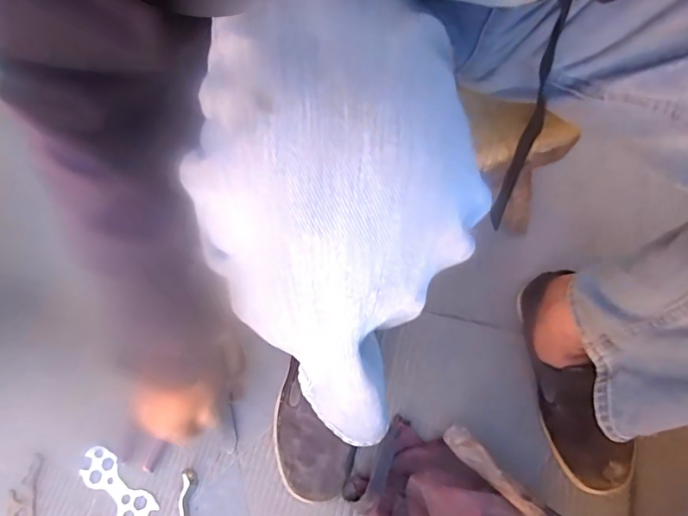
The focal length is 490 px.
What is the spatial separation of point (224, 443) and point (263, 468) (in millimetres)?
57

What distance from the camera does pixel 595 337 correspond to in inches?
19.30

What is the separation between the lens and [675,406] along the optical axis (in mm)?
396

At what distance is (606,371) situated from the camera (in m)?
0.481

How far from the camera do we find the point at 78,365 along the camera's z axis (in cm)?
65.0

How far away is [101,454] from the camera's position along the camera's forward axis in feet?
1.831

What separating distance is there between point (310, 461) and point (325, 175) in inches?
17.54

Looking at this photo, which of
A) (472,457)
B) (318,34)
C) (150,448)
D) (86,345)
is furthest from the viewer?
(86,345)

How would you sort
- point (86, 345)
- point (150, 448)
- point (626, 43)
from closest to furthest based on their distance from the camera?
point (626, 43) → point (150, 448) → point (86, 345)

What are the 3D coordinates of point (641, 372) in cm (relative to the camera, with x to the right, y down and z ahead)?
(25.6, 10.2, 44.0)

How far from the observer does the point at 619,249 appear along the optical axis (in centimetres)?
74.9

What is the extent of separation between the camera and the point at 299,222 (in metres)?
0.163

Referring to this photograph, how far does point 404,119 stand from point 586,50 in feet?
0.945

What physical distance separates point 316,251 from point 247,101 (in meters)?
0.056

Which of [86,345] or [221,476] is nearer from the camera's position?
[221,476]

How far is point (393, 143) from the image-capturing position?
0.162m

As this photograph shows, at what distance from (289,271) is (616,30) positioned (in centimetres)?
32.0

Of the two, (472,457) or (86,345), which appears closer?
(472,457)

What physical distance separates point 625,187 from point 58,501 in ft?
2.885

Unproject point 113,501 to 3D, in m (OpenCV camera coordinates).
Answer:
(-0.276, 0.290, 0.537)

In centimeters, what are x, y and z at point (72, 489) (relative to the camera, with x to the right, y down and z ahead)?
(-33.1, 28.1, 54.5)

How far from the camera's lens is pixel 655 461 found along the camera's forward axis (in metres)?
0.561

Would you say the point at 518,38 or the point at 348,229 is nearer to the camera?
the point at 348,229
